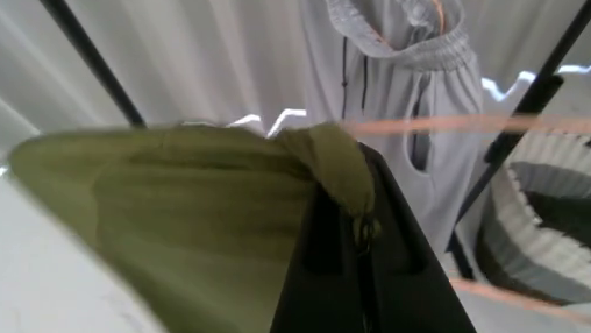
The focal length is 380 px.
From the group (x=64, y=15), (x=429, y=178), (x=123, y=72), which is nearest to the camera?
(x=64, y=15)

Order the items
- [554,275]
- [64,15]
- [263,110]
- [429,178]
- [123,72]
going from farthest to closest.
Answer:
1. [263,110]
2. [123,72]
3. [554,275]
4. [429,178]
5. [64,15]

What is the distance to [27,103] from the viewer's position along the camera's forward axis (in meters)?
1.311

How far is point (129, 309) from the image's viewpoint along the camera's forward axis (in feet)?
4.179

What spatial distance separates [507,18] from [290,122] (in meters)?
0.898

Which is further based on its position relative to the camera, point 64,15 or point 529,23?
point 529,23

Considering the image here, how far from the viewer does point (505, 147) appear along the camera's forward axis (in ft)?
2.746

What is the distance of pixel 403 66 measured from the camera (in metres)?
0.484

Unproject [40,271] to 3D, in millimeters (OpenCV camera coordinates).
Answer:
(-897, 372, 1371)

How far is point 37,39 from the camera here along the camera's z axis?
1.120 metres

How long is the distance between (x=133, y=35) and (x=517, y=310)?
1443 mm

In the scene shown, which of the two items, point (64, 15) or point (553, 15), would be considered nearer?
point (64, 15)

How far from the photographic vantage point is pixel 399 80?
0.511 meters

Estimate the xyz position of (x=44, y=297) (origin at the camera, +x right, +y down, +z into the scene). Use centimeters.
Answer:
(-85.1, 44.6, 132.4)

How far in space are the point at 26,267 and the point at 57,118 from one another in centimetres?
54.1

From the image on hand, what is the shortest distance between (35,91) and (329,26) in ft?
3.868

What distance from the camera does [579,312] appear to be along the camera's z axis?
111.0 cm

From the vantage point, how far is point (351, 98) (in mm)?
622

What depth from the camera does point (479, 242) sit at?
1174mm

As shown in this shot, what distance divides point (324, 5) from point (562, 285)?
0.941 m

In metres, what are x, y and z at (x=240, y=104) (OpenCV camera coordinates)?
(-0.215, -0.245, 1.506)

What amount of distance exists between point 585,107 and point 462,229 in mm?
828

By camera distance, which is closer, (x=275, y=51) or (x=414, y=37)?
(x=414, y=37)
